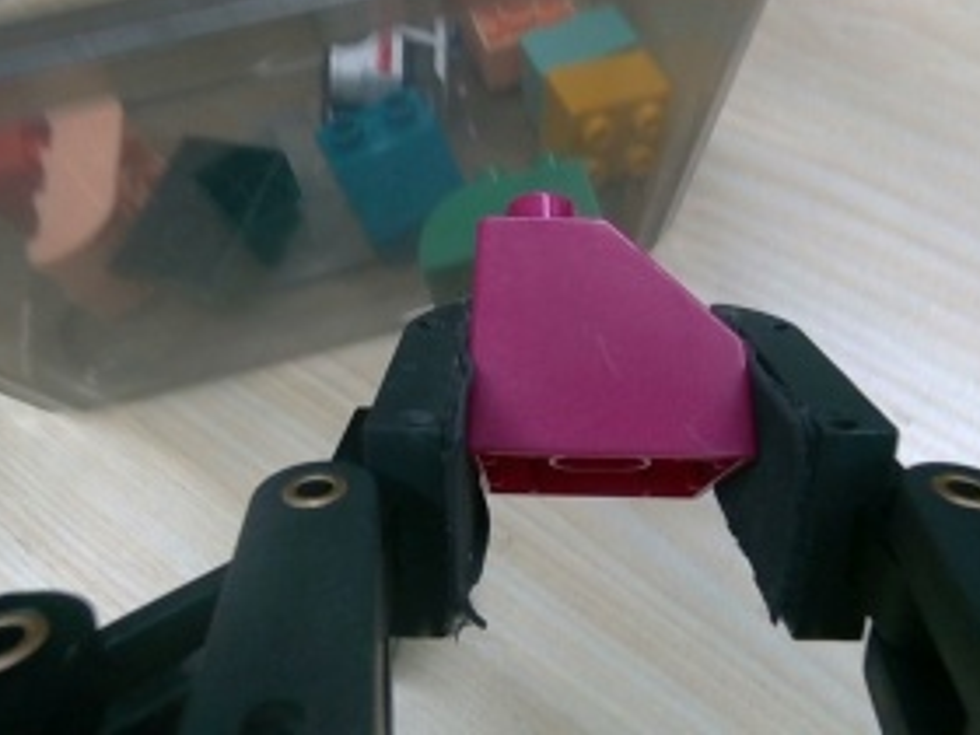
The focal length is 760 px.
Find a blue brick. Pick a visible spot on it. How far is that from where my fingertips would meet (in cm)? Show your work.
Where the fingertips would meet: pixel (590, 359), depth: about 11.2 cm
Blue brick: pixel (386, 148), depth: about 14.3 cm
Forward = object depth - fingertip depth = 14.3 - 11.2 = 3.1 cm
Right of the fingertips: about -3.6 cm
Down from the fingertips: about -3.8 cm
Total distance = sqrt(forward^2 + right^2 + down^2) = sqrt(3.1^2 + (-3.6)^2 + (-3.8)^2) = 6.1 cm
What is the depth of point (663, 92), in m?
0.16
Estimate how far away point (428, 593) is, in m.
0.08
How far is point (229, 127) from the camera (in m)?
0.12
